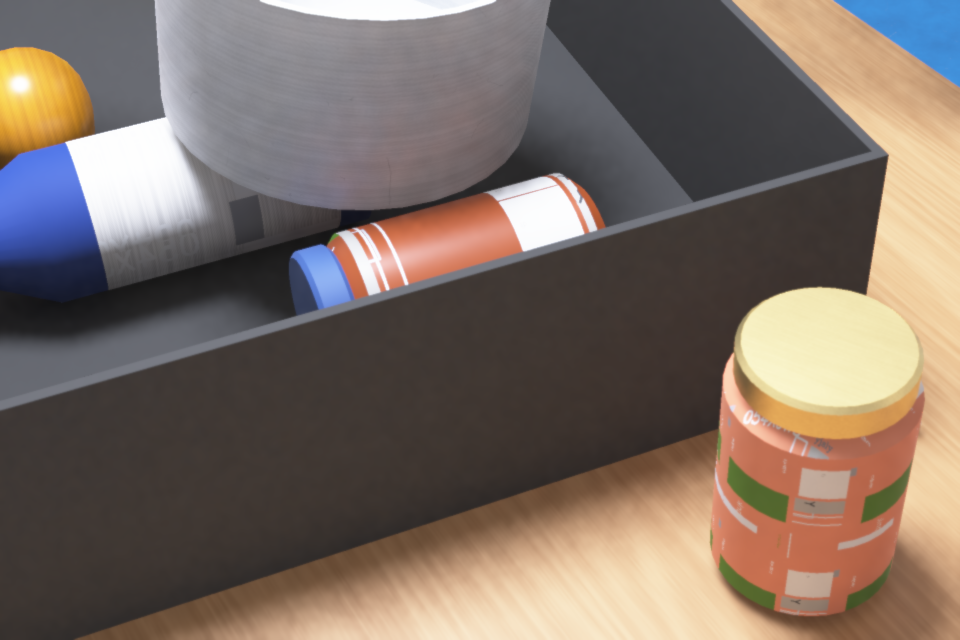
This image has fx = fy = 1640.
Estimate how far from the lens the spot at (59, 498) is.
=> about 56.3 cm
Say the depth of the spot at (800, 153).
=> about 67.0 cm
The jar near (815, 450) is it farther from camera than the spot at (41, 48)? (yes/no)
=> no
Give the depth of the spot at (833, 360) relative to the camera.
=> about 54.9 cm
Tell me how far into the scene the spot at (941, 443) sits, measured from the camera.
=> about 66.7 cm
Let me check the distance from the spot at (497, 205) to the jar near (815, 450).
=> about 19.1 cm
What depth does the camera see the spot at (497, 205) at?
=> about 67.6 cm
